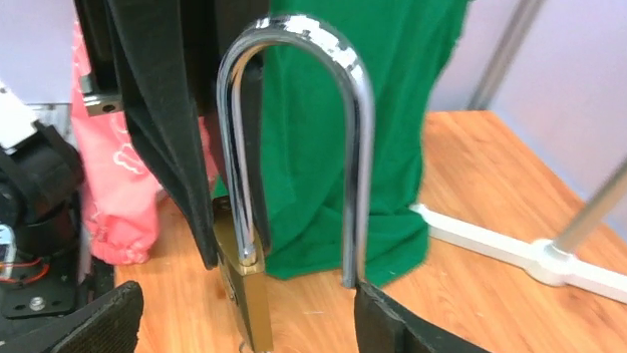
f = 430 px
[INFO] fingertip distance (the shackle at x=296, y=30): 8.5 cm
